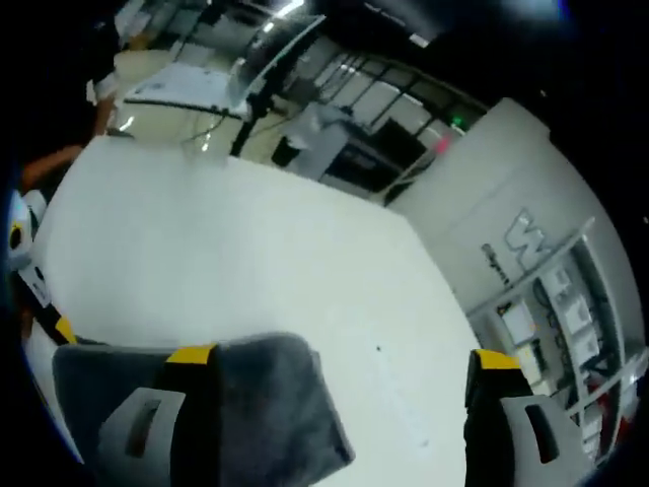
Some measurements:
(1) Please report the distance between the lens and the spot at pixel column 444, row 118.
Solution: 8.7ft.
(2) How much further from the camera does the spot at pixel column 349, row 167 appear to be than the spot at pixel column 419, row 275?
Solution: 4.6ft.
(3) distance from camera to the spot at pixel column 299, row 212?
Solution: 1.5ft.
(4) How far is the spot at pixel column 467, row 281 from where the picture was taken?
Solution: 7.0ft.
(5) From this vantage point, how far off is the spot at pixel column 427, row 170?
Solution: 7.6ft.
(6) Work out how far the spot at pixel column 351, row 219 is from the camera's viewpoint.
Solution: 2.0ft.
